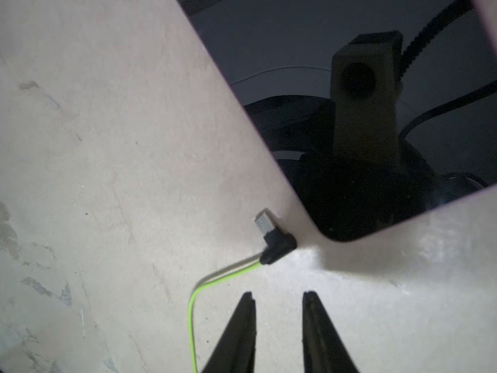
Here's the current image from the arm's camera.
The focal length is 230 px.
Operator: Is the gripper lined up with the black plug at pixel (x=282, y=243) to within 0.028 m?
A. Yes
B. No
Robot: A
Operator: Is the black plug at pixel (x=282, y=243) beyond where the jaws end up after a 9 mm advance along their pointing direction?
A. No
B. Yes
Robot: B
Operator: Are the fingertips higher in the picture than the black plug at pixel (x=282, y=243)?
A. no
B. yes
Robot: A
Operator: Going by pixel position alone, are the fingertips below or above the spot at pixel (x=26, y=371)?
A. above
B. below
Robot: A
